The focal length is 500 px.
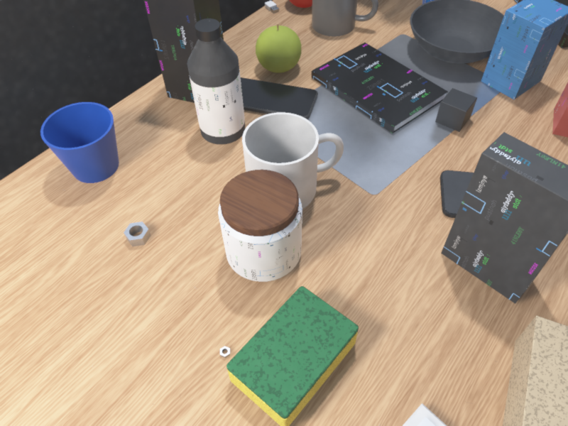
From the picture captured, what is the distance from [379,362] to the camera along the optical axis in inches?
19.83

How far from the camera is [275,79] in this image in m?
0.80

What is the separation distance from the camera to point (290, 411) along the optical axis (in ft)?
1.44

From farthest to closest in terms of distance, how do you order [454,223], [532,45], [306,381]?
[532,45]
[454,223]
[306,381]

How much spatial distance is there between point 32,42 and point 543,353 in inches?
31.89

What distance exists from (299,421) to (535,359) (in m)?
0.22

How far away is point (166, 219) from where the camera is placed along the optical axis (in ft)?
2.04

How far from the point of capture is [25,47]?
773mm

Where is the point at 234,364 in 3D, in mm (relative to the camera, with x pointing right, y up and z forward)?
(-46, -142, 466)

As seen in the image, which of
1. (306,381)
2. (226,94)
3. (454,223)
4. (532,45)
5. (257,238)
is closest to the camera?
(306,381)

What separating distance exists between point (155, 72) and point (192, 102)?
299mm

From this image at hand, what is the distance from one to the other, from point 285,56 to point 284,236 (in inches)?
14.54

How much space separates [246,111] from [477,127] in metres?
0.34

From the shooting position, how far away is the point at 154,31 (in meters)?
0.68

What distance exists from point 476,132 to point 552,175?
290mm

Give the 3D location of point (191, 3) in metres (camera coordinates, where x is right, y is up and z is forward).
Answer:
(-0.118, 0.265, 0.631)

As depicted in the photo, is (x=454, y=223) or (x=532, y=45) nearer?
(x=454, y=223)

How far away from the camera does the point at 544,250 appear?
468mm

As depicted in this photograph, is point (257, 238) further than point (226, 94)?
No

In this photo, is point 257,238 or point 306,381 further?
point 257,238

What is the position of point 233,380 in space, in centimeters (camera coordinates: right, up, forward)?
(-4.9, -16.2, 48.0)

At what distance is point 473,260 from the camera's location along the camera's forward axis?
549 millimetres

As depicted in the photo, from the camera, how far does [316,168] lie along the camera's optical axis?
0.61 meters
